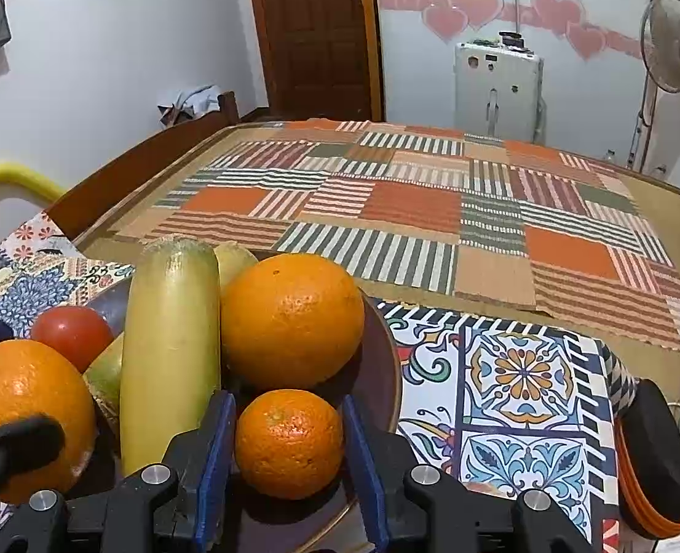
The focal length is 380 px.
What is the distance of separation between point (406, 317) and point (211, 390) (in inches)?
4.92

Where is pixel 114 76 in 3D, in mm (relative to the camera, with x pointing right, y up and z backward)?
(-958, 936, -1317)

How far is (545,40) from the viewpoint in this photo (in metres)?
1.392

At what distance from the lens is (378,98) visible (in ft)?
6.036

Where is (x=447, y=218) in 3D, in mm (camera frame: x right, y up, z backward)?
(197, 105, -669)

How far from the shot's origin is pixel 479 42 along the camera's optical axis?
51.97 inches

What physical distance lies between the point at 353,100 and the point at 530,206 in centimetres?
207.6

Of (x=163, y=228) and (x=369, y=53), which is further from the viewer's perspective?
(x=369, y=53)

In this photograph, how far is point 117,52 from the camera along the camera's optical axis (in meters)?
1.298

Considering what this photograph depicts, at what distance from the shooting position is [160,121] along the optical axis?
1693 millimetres

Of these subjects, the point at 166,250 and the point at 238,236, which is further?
the point at 238,236

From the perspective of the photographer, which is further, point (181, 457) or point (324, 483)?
point (324, 483)

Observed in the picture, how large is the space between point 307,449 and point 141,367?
6.1 centimetres

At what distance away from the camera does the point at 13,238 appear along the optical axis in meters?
0.530

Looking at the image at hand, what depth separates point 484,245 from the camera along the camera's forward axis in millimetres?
603

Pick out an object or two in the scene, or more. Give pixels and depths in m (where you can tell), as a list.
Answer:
- large orange (19, 411): 0.082 m
- small orange (289, 443): 0.102 m
- plate (381, 375): 0.152 m
- standing fan (669, 50)
- tomato (69, 338): 0.138 m
- upright banana (168, 351): 0.113 m

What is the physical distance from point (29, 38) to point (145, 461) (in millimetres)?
1603

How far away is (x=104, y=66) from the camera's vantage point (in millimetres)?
1244
